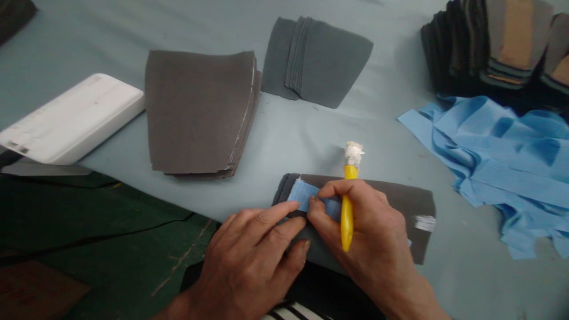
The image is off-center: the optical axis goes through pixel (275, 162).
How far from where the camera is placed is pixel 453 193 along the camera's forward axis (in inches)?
9.02

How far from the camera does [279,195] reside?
19.1cm

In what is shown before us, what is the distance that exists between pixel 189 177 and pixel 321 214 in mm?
159

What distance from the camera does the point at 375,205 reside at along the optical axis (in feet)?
0.400

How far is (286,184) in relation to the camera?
19.3cm

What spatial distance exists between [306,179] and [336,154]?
0.243 feet

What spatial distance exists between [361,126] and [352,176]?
0.136 meters

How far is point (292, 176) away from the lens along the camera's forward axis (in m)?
0.195

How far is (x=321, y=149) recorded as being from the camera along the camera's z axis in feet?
0.717

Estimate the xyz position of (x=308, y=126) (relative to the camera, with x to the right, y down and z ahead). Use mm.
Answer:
(51, -75, 221)

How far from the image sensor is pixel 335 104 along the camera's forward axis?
238 mm

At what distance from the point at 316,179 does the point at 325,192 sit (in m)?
0.049

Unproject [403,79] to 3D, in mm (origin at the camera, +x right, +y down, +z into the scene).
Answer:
(251, -216, 276)

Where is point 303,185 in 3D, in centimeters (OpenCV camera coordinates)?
(3.7, 4.1, 18.6)

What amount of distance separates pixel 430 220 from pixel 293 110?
292mm

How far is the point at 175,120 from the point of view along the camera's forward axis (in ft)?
0.539

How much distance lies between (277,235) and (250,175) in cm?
9.9

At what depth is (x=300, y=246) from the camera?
14.7 centimetres
